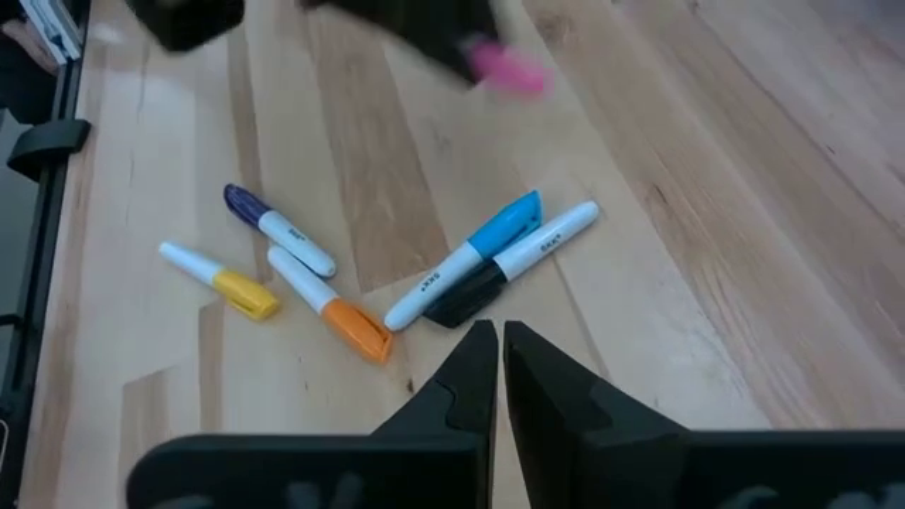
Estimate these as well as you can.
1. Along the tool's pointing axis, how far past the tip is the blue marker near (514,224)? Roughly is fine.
0.10 m.
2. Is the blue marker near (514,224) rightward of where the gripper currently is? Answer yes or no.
Yes
